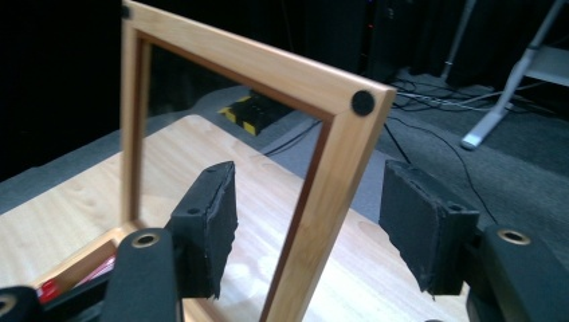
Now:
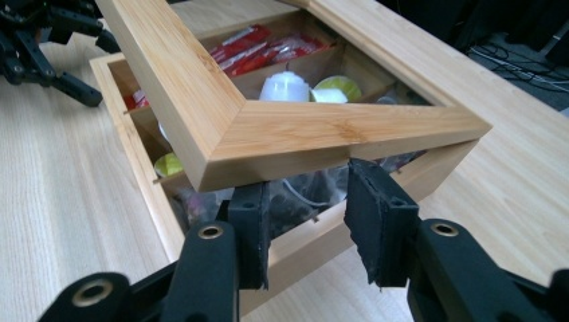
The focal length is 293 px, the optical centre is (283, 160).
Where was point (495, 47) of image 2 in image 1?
[403, 82]
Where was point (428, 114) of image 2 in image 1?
out of view
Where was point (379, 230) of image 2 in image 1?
on the gripper
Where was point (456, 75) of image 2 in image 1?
hidden
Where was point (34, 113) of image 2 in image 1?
out of view
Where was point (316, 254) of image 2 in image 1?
out of view
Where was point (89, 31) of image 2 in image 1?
out of view
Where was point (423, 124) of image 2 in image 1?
out of view
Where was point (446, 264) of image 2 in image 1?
on the gripper
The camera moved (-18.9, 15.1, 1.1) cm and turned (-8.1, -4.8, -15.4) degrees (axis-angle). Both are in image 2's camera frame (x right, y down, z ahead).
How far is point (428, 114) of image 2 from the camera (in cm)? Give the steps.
Match in image 1: out of view, so can't triangulate
Depth: about 18.8 cm
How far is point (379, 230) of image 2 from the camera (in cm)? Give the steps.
Match in image 1: it moves with the camera, so can't triangulate
Depth: about 7.3 cm
